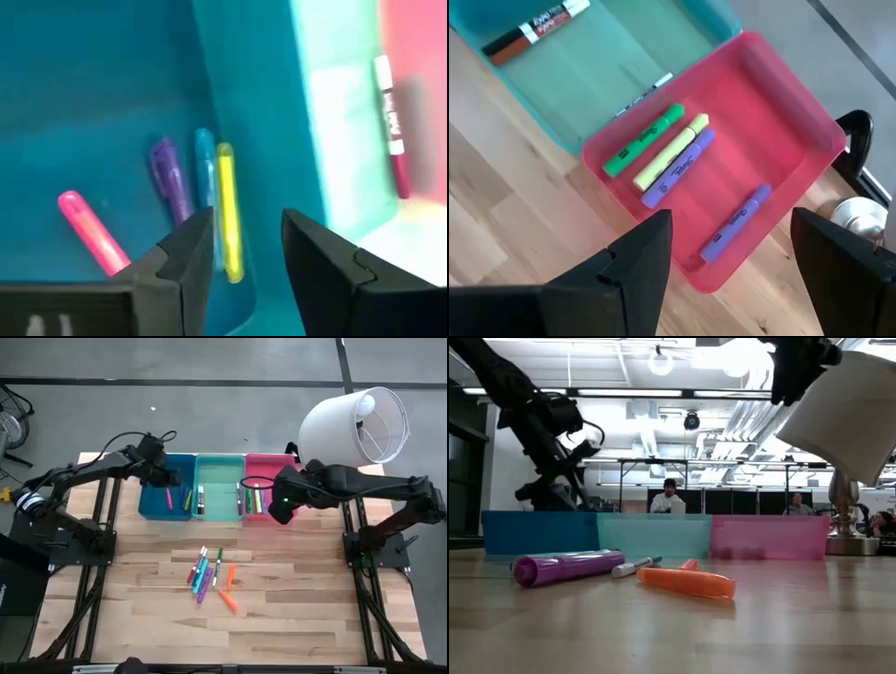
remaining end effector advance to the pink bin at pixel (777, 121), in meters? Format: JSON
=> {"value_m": 0.318}
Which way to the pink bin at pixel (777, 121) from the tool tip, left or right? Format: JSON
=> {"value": "right"}
